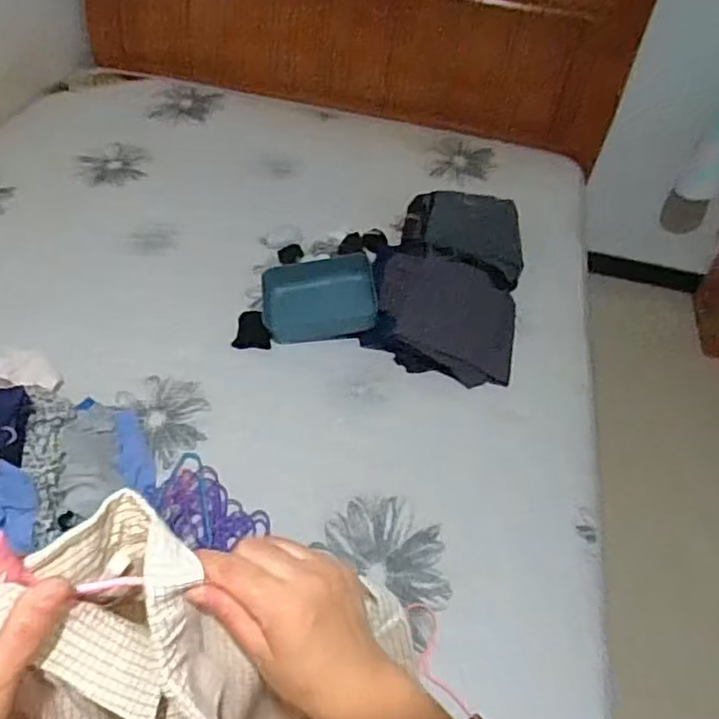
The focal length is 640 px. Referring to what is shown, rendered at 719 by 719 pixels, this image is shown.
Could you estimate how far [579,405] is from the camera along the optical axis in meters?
1.274

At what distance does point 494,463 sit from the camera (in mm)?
1167

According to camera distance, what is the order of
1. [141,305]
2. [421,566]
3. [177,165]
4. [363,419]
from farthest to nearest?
[177,165] > [141,305] > [363,419] > [421,566]

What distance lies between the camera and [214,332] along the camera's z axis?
139.1 centimetres

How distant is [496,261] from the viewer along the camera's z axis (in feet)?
5.148

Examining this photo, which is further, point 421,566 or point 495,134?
point 495,134

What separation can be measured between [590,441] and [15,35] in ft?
5.845

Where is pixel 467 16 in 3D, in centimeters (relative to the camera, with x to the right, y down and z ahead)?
(31.6, -100.4, 185.3)

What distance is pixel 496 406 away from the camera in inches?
50.47

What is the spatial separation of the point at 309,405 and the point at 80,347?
1.708ft

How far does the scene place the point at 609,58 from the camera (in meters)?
1.761

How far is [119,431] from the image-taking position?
3.807 feet

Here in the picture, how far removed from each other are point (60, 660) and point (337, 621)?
5.87 inches

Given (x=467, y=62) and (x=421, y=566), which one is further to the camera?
(x=467, y=62)

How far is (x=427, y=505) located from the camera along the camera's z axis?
3.715 feet

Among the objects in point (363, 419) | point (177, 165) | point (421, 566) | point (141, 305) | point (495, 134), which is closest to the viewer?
point (421, 566)

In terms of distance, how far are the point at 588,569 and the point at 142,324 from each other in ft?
3.363

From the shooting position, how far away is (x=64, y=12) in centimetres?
185.2

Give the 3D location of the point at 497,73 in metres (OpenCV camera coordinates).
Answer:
(0.415, -0.859, 1.905)

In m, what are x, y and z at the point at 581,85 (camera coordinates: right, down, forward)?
(0.640, -0.789, 1.834)

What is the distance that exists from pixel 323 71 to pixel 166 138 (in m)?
0.590
